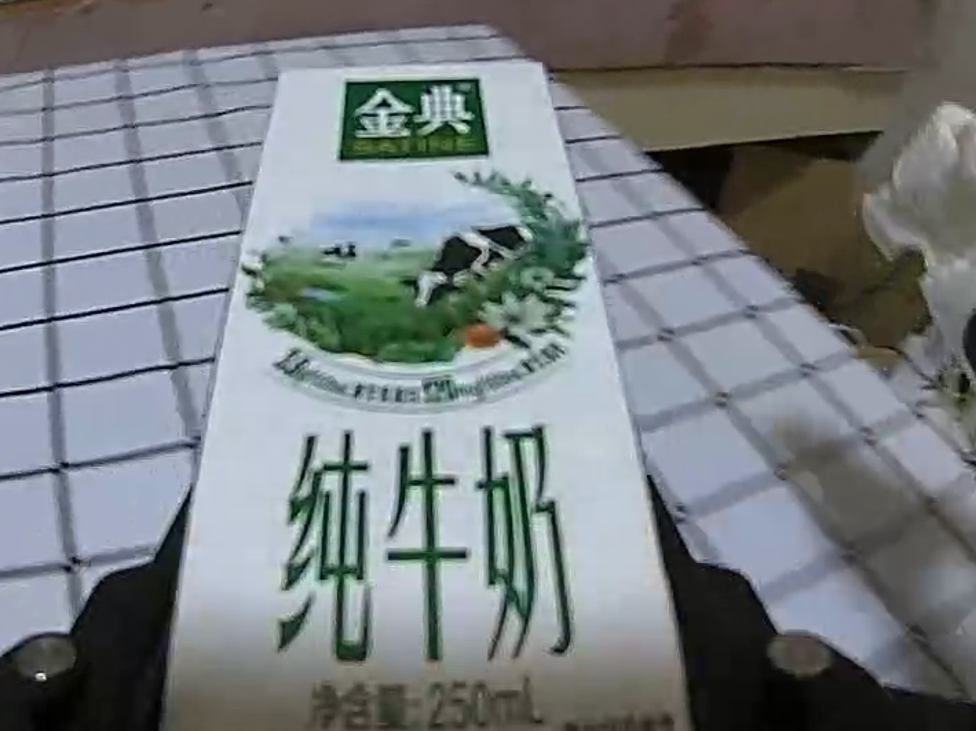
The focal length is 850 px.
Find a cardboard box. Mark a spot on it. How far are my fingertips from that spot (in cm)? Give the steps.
Where the fingertips would meet: pixel (416, 494), depth ≈ 13.1 cm
Cardboard box: pixel (424, 606), depth ≈ 8.0 cm
Forward = object depth − fingertip depth = 8.0 − 13.1 = -5.1 cm
Right of the fingertips ≈ 0.1 cm
Down from the fingertips ≈ -0.2 cm
Total distance = √(forward² + right² + down²) = √((-5.1)² + 0.1² + (-0.2)²) = 5.1 cm
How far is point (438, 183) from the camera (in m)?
0.131
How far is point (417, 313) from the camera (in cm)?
11.0
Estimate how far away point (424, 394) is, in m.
0.100
